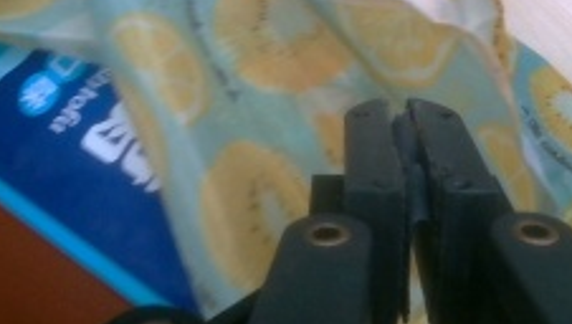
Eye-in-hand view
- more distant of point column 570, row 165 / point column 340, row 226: point column 570, row 165
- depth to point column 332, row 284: 6 cm
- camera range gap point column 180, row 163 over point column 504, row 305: 7 cm
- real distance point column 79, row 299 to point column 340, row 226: 14 cm
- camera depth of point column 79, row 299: 18 cm
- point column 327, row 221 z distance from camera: 7 cm
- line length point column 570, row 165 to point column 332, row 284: 17 cm
